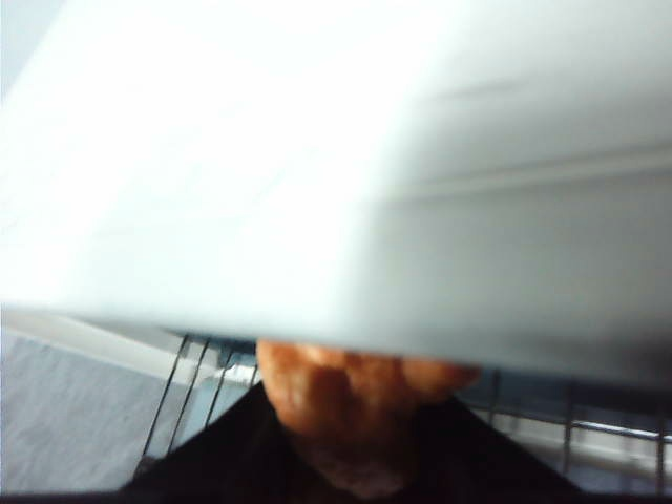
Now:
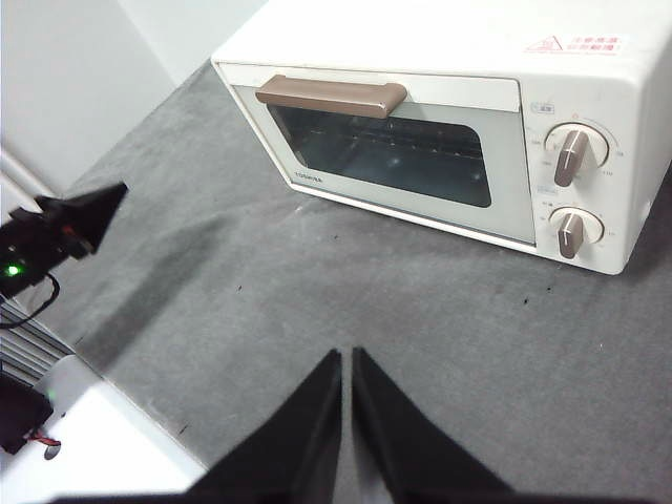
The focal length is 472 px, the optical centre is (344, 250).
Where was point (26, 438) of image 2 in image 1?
out of view
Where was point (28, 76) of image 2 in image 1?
out of view
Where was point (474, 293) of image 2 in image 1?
out of view
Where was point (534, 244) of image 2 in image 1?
out of view
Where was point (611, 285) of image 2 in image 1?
out of view
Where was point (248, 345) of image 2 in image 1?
out of view
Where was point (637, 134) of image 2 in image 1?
out of view
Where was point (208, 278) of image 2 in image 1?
out of view
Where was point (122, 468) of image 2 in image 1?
out of view
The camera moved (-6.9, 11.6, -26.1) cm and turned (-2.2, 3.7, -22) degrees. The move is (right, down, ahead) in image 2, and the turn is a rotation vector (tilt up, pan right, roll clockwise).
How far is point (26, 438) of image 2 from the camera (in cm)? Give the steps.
Match in image 1: out of view, so can't triangulate
Depth by eye ≈ 48.9 cm
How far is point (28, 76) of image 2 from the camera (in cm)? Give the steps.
Match in image 1: out of view, so can't triangulate
Depth by eye ≈ 130.7 cm
